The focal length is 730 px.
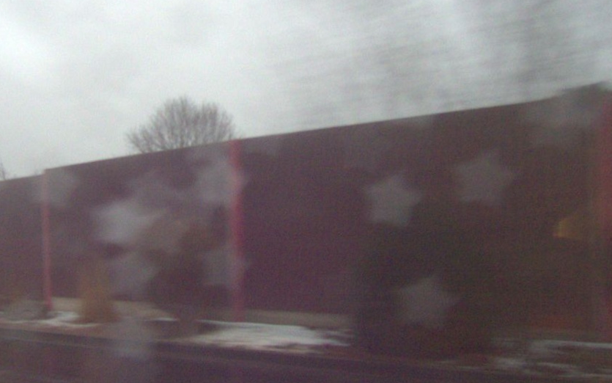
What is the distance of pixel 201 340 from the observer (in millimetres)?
11196

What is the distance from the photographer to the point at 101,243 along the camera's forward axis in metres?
15.4

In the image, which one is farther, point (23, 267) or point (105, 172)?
point (23, 267)

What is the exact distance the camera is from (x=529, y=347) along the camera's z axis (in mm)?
9367

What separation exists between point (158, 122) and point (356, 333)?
52.1 meters

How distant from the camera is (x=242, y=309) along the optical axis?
13.2 m

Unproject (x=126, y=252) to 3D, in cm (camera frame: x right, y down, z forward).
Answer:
(-308, 101, 1225)

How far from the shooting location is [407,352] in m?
9.10

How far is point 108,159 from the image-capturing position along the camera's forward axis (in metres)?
15.2

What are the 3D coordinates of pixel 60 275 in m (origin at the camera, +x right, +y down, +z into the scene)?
(-5.68, 1.86, 16.28)

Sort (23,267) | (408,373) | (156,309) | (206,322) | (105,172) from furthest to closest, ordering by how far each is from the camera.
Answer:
(23,267)
(105,172)
(206,322)
(156,309)
(408,373)

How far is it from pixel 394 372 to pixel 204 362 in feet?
9.33

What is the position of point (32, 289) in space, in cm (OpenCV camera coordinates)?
(-666, 230, 1697)

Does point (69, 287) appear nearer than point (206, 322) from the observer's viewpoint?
No

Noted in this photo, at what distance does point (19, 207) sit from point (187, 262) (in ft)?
25.7

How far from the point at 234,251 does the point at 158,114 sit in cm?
5062

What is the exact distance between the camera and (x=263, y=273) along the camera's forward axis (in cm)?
1288

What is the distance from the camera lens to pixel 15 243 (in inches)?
690

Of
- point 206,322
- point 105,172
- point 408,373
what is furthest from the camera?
point 105,172

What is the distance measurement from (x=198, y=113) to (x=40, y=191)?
143ft

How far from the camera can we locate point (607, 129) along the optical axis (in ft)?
7.04

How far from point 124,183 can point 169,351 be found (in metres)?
5.26

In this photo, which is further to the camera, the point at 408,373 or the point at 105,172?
the point at 105,172
